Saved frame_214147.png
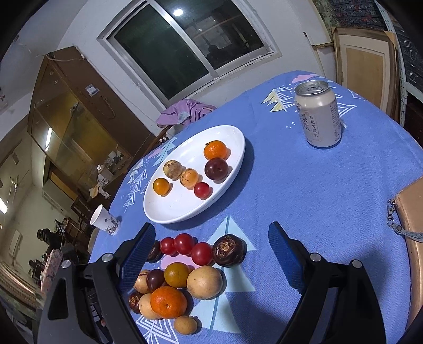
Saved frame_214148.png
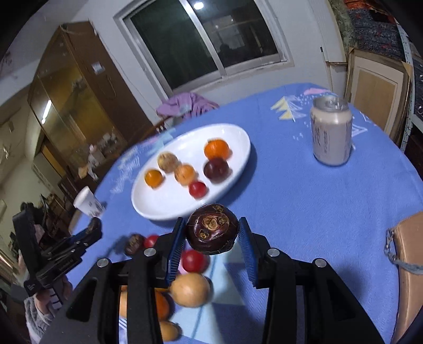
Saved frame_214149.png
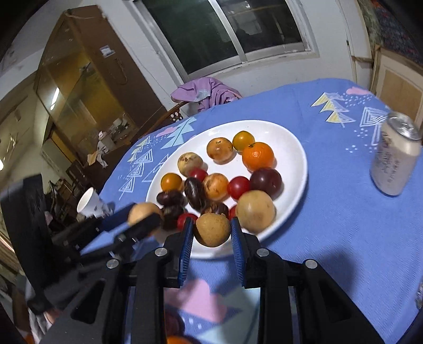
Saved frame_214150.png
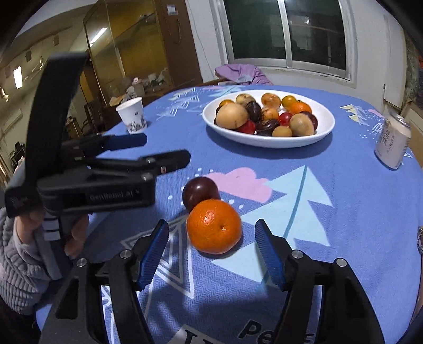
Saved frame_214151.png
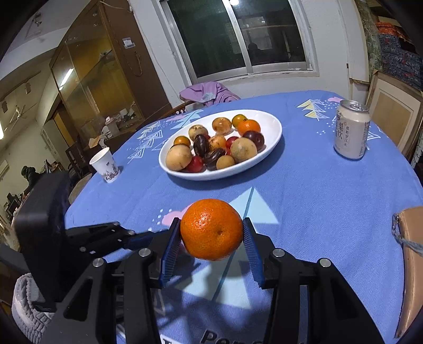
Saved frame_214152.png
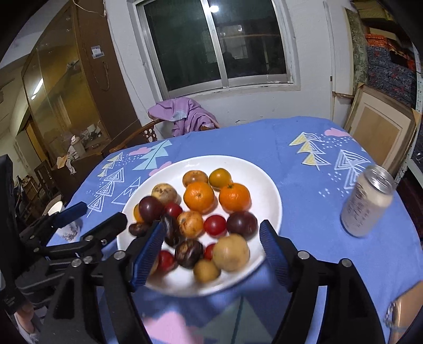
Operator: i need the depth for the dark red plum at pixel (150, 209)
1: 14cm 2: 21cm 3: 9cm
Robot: 2
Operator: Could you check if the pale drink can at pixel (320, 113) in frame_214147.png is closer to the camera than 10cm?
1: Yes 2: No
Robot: 2
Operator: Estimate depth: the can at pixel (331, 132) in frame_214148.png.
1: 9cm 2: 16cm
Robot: 2
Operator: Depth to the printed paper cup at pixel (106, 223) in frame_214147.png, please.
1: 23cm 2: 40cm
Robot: 2
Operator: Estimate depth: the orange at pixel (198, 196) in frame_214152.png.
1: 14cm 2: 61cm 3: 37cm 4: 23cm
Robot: 4
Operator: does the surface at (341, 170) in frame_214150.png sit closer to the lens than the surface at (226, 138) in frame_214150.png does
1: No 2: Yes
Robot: 2
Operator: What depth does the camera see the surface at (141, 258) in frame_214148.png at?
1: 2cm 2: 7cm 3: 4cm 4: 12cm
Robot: 2
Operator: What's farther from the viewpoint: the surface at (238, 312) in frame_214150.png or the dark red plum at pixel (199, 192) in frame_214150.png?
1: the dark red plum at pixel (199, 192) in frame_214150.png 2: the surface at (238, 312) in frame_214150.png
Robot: 1
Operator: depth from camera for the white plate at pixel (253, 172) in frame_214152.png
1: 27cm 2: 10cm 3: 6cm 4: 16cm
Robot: 1
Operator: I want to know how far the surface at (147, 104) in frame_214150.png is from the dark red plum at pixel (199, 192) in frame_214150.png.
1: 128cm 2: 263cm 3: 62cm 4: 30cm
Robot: 1
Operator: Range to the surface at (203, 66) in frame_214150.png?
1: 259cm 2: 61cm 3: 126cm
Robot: 3
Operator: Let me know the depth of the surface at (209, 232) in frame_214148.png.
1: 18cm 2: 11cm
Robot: 2
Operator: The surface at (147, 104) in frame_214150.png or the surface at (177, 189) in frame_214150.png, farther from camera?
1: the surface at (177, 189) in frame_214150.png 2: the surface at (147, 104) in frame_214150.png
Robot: 2
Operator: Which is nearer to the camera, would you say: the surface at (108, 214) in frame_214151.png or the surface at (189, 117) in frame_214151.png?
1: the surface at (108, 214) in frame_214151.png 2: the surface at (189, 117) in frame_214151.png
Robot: 1
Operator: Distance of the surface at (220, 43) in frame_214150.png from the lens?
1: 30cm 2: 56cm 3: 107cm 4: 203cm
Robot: 3
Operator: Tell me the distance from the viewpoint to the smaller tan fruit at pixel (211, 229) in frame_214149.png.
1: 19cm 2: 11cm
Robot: 2
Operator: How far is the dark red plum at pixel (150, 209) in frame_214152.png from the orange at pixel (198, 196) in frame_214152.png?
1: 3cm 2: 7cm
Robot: 2
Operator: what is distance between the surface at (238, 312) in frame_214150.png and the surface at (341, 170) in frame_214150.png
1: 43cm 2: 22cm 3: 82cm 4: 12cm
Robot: 2
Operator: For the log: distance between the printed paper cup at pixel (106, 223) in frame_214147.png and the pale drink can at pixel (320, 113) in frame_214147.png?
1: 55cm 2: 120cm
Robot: 1
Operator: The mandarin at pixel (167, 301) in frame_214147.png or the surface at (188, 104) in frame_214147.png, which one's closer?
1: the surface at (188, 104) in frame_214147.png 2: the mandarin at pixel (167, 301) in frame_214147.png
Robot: 2
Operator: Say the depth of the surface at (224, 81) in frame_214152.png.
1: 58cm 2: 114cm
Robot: 2
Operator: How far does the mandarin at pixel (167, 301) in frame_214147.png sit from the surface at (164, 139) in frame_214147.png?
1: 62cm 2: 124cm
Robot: 2
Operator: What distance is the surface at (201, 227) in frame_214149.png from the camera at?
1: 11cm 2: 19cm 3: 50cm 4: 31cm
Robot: 1
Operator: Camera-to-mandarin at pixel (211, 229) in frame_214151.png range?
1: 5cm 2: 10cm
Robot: 2
